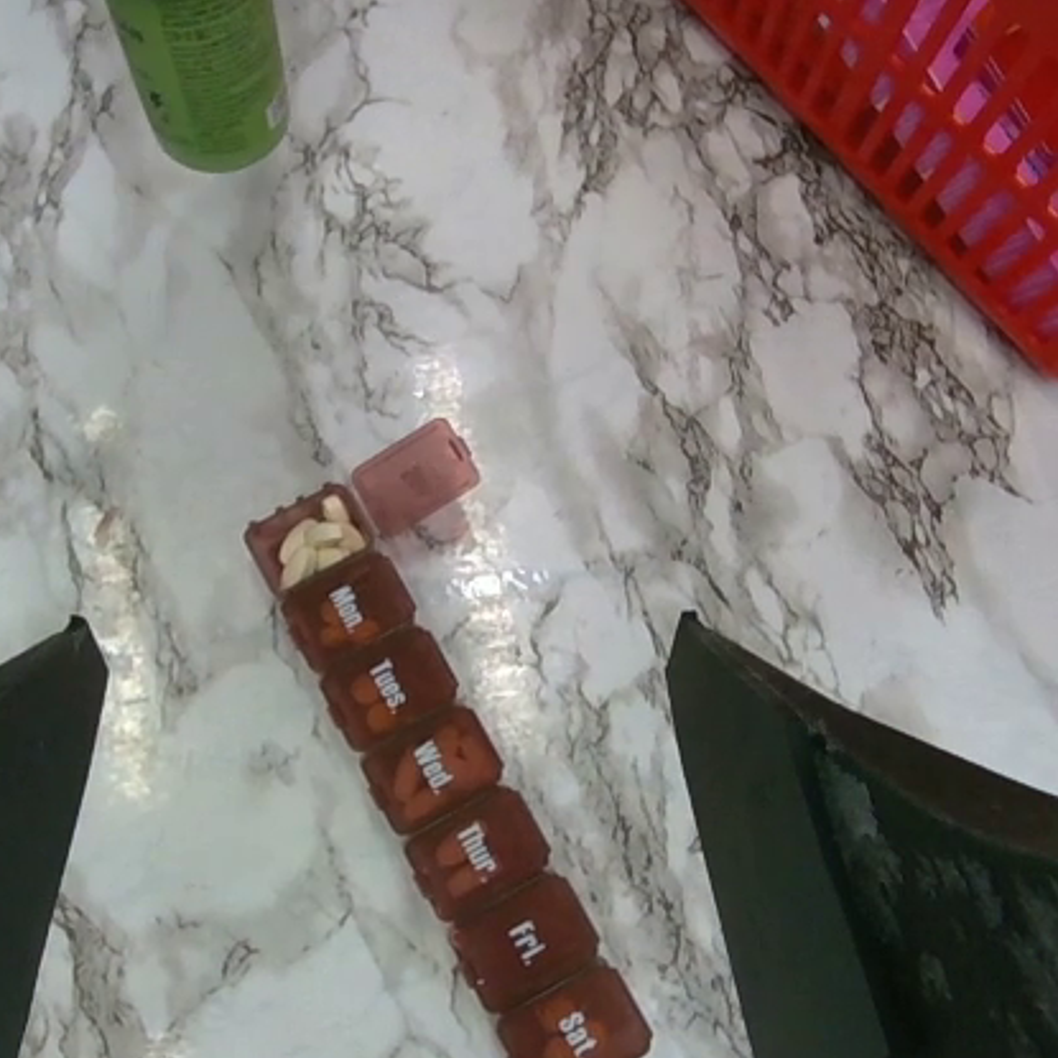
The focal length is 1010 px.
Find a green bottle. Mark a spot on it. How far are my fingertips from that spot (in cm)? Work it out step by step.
Where the fingertips would meet: pixel (381, 658), depth ~ 14.9 cm
Green bottle: pixel (197, 36), depth ~ 29.1 cm
Ahead = object depth - fingertip depth = 29.1 - 14.9 = 14.2 cm
Right of the fingertips ~ -6.0 cm
Down from the fingertips ~ -16.2 cm
Distance = sqrt(ahead**2 + right**2 + down**2) = sqrt(14.2**2 + (-6.0)**2 + (-16.2)**2) = 22.4 cm
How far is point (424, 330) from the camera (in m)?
0.38
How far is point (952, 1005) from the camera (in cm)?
7.2
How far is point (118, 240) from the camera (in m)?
0.40
